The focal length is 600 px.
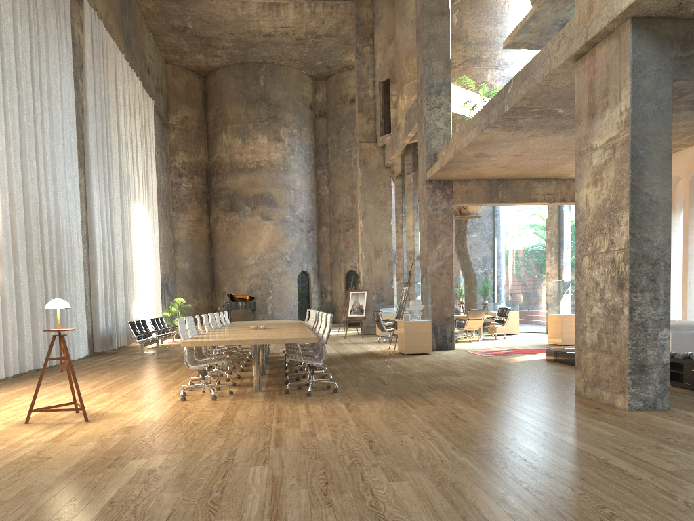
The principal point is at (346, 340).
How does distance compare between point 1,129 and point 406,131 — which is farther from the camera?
point 406,131

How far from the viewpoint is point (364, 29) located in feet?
65.4

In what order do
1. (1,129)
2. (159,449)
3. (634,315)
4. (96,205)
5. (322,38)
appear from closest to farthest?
(159,449), (634,315), (1,129), (96,205), (322,38)

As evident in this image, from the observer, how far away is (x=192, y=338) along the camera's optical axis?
7621 mm

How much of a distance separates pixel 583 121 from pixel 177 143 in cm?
2262

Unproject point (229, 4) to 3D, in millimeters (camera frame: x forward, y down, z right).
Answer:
(20689, -11685, -4085)

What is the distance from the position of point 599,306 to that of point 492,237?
14235 mm

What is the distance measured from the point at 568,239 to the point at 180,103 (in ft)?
64.0

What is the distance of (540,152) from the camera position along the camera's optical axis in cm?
1113

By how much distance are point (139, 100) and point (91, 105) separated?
215 inches

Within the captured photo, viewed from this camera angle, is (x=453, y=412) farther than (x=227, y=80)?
No

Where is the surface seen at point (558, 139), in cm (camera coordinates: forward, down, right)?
(1020, -345, 363)

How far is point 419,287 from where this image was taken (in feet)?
175

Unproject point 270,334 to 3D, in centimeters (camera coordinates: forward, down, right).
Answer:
(795, -8, -102)

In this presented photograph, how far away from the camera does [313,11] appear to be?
21.4 meters

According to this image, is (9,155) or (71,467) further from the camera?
(9,155)

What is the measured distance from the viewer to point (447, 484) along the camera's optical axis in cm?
379

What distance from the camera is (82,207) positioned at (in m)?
14.2

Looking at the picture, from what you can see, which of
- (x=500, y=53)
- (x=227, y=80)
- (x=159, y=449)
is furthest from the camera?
(x=227, y=80)

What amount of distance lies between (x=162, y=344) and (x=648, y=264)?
548 inches

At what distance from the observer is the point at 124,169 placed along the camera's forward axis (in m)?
17.6

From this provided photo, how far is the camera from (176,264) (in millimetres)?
26212

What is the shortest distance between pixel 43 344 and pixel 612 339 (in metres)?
9.91
